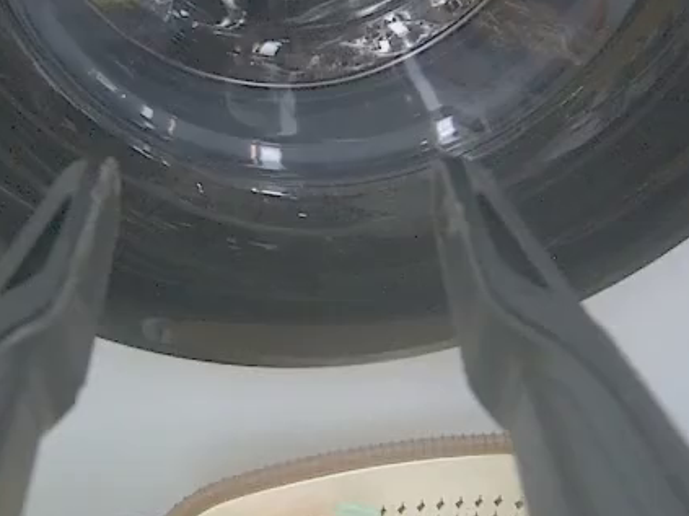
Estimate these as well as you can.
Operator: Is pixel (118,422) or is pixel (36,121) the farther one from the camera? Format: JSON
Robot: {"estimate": "pixel (118,422)"}
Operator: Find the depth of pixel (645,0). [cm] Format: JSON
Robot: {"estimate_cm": 37.5}
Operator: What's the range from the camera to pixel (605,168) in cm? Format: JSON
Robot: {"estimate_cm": 40.1}
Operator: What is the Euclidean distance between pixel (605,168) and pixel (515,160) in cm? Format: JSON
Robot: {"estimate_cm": 4.3}
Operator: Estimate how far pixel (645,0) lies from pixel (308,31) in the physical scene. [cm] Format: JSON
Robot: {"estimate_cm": 16.6}
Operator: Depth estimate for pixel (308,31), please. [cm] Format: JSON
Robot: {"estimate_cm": 40.7}
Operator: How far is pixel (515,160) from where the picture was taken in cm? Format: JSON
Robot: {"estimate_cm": 41.3}
